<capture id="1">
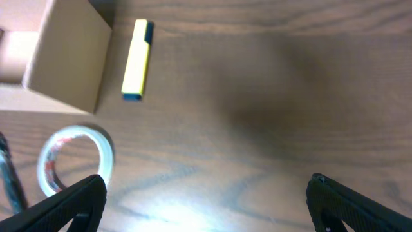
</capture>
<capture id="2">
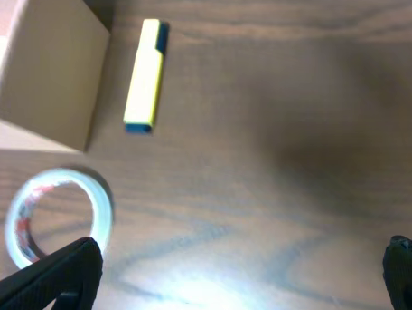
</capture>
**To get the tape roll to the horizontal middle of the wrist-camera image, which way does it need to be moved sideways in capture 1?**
right

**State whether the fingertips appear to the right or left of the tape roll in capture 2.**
right

